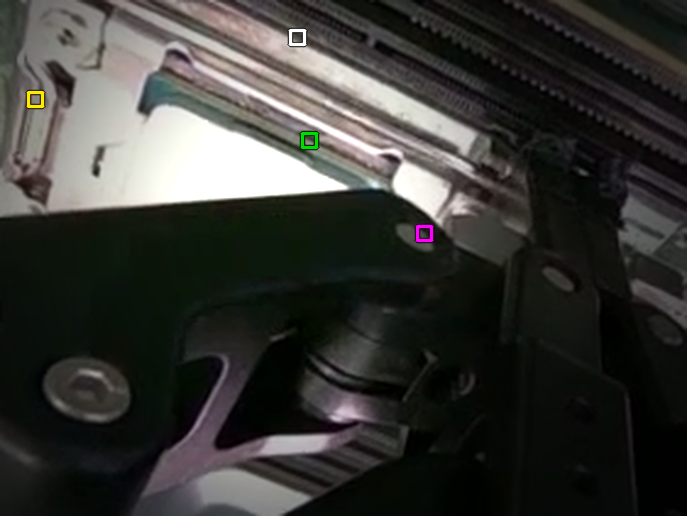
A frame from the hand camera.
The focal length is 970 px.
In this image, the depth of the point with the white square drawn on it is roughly 5.8 inches.
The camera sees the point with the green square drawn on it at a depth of 6.2 inches.
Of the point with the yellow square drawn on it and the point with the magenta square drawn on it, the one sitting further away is the point with the yellow square drawn on it.
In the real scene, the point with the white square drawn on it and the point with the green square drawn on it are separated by 0.7 inches, point to point.
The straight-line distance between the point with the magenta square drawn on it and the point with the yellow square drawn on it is 3.2 inches.
